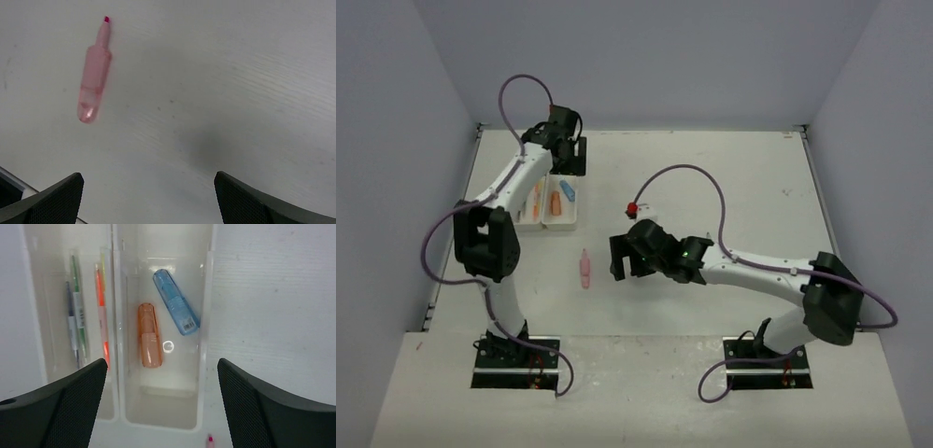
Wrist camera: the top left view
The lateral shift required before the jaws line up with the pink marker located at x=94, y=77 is 6cm left.
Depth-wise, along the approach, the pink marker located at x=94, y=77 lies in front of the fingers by 14cm.
